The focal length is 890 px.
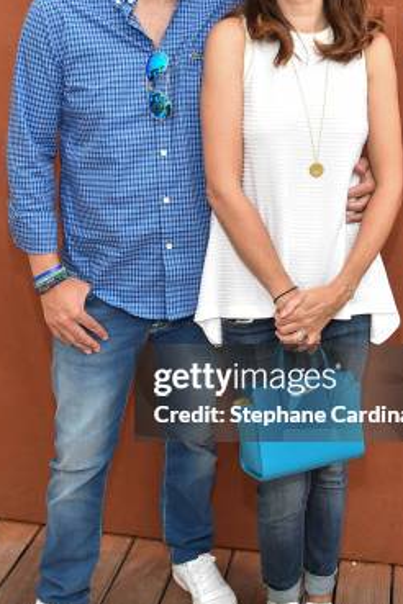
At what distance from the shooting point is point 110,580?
2.86 m

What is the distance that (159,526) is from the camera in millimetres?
3041

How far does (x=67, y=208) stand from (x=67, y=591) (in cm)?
104

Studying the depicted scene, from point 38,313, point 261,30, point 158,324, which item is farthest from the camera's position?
point 38,313

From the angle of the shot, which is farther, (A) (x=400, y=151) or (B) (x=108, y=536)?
(B) (x=108, y=536)

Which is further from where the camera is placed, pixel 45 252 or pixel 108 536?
pixel 108 536

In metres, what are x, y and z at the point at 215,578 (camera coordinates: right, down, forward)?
(0.04, 0.80, 2.68)

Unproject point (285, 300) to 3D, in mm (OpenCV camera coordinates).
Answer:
(190, -4, 2011)

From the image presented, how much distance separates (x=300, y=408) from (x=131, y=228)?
0.60 m

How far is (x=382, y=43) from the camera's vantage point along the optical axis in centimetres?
203

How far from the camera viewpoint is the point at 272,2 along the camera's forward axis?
6.64 ft

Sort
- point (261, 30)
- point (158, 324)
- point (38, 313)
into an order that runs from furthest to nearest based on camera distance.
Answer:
1. point (38, 313)
2. point (158, 324)
3. point (261, 30)

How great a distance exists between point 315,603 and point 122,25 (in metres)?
1.58

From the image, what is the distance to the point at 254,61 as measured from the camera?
2.00 m

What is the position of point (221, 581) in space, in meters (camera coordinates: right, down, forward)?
(0.06, 0.81, 2.69)

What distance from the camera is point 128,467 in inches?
118

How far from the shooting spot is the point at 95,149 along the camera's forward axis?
216cm

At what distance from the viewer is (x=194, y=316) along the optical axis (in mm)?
2309

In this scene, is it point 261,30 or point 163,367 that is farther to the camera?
point 163,367

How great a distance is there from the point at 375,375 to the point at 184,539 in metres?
0.75

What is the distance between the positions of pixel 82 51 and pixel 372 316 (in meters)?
0.94

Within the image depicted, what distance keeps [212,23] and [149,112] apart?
0.91 feet

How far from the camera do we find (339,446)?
6.93 ft
